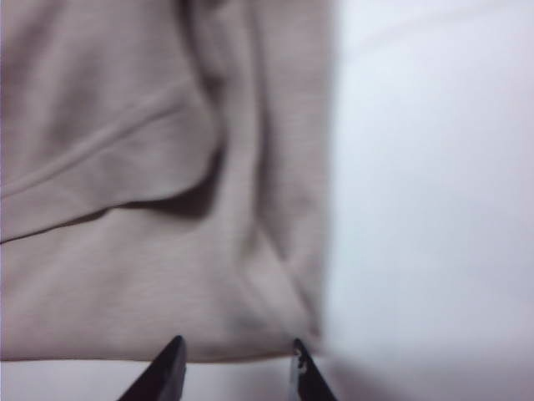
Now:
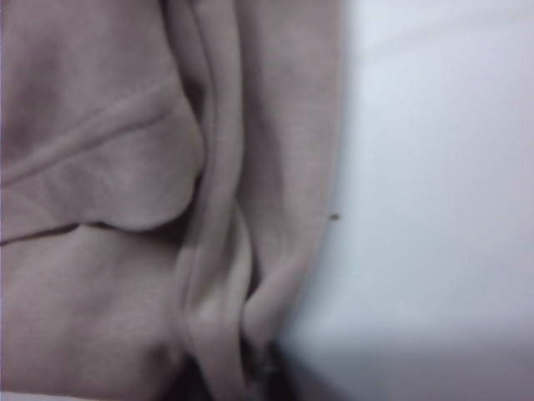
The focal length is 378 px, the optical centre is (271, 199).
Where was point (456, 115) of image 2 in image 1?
[421, 100]
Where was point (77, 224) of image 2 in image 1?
[107, 208]
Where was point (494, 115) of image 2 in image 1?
[452, 98]
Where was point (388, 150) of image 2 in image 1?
[366, 132]
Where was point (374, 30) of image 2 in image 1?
[351, 32]
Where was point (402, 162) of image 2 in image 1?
[378, 142]
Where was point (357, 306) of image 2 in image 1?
[345, 266]
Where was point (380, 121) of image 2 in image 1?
[359, 108]
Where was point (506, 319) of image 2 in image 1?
[468, 269]
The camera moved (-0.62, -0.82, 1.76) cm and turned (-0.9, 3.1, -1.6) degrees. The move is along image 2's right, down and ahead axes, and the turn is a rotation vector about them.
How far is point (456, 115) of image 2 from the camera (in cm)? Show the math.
In image 1: (421, 100)
Lens distortion: small
Corrected for the turn = (421, 100) rotated by (0.9, -3.1, 1.6) degrees = (401, 100)
Parallax in x = 401 - 456 = -55 px
Pixels from centre = 401 - 271 = 130 px
Depth = (focal length * move right - pixels from centre * move ahead) / parallax = (378 * (-0.62) - 130 * 1.76) / (-55) = (-234.36 - 228.8) / (-55) = -463.16 / (-55) = 8.4 cm
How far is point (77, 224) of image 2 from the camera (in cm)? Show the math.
In image 1: (107, 208)
Lens distortion: small
Corrected for the turn = (107, 208) rotated by (0.9, -3.1, 1.6) degrees = (82, 197)
Parallax in y = 197 - 224 = -27 px
Pixels from centre = 197 - 199 = -2 px
Depth = (focal length * move down - pixels from centre * move ahead) / parallax = (378 * (-0.82) - (-2) * 1.76) / (-27) = (-309.96 - (-3.52)) / (-27) = -306.44 / (-27) = 11.3 cm
